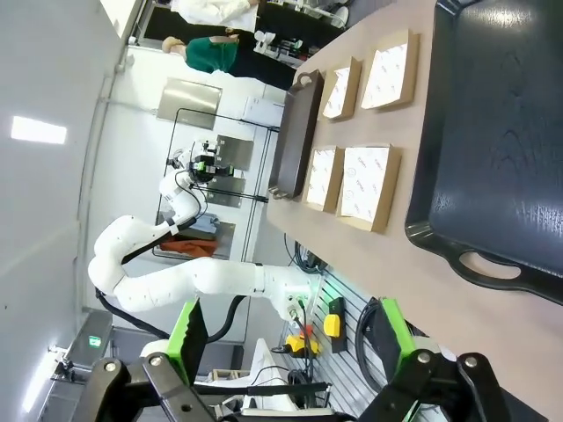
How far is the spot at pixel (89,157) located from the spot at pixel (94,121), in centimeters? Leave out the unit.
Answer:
45
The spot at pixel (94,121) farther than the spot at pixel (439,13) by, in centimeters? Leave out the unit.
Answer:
296
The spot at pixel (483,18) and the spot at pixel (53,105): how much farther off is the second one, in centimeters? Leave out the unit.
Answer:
186
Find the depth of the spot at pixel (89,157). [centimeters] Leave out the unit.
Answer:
338
